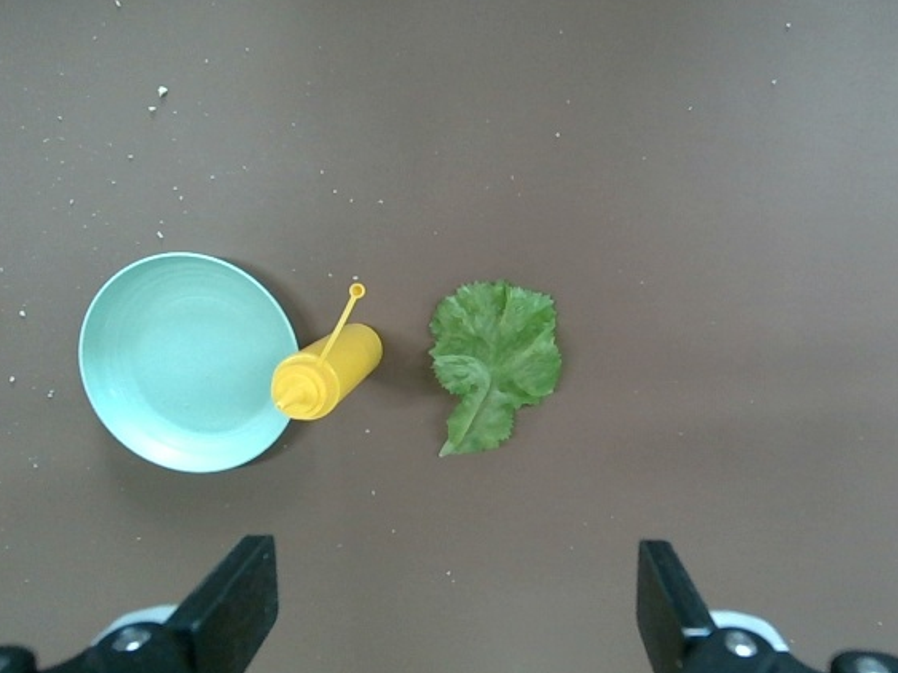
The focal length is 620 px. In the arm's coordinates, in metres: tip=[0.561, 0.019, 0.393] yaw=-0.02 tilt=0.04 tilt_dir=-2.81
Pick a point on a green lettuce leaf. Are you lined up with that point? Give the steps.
Green lettuce leaf: pixel (496, 359)
Spot straight below the gripper: (502, 341)
Offset right in the image ≈ -0.006 m
Offset up in the image ≈ -0.017 m
Image right, in the arm's axes = (cos(yaw), sin(yaw)) = (cos(-0.02), sin(-0.02)) = (1.000, -0.020)
Image up, in the arm's axes = (-sin(yaw), cos(yaw)) = (0.020, 1.000)
Move = offset right * image right + offset up * image up = -0.006 * (1.000, -0.020) + (-0.017) * (0.020, 1.000) = (-0.006, -0.017) m
Goal = tip + move = (0.561, 0.019) + (-0.006, -0.017) = (0.555, 0.002) m
Length of the move = sqrt((-0.006)^2 + (-0.017)^2) = 0.018 m
Lined up (within 0.02 m)? 0.018 < 0.02, so yes
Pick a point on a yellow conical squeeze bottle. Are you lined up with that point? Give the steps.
Yellow conical squeeze bottle: pixel (316, 375)
Spot straight below the gripper: (502, 341)
Offset right in the image ≈ -0.120 m
Offset up in the image ≈ -0.002 m
Image right, in the arm's axes = (cos(yaw), sin(yaw)) = (cos(-0.02), sin(-0.02)) = (1.000, -0.020)
Image up, in the arm's axes = (-sin(yaw), cos(yaw)) = (0.020, 1.000)
Move = offset right * image right + offset up * image up = -0.120 * (1.000, -0.020) + (-0.002) * (0.020, 1.000) = (-0.120, 0.000) m
Goal = tip + move = (0.561, 0.019) + (-0.120, 0.000) = (0.441, 0.019) m
Length of the move = sqrt((-0.120)^2 + 0.000^2) = 0.120 m
Lined up (within 0.02 m)? 0.120 >= 0.02, so no
